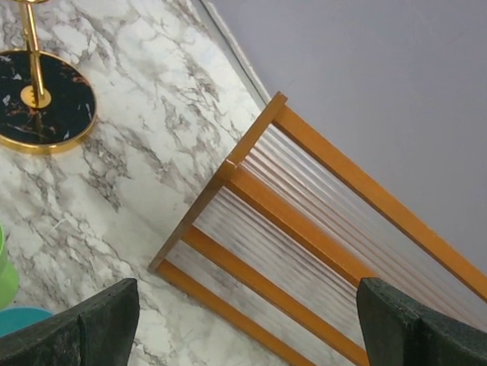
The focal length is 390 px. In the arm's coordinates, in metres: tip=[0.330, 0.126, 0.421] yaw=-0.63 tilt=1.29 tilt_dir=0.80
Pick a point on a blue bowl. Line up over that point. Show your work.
Blue bowl: at (13, 319)
Where the gripper would land: (114, 360)
Gap right in the image ≈ -0.101 m
Gap up in the image ≈ 0.018 m
Image right, in the arm's axes = (cos(yaw), sin(yaw)) = (cos(-0.63), sin(-0.63)) = (0.808, -0.589)
Image up, in the arm's axes = (-sin(yaw), cos(yaw)) = (0.589, 0.808)
Move = gap right × image right + gap up × image up = -0.101 × (0.808, -0.589) + 0.018 × (0.589, 0.808) = (-0.071, 0.074) m
Goal = tip + move = (0.330, 0.126) + (-0.071, 0.074) = (0.259, 0.200) m
Distance to move = √((-0.071)² + 0.074²) = 0.103 m
Lined up before moving (within 0.02 m)? 0.103 ≥ 0.02, so no
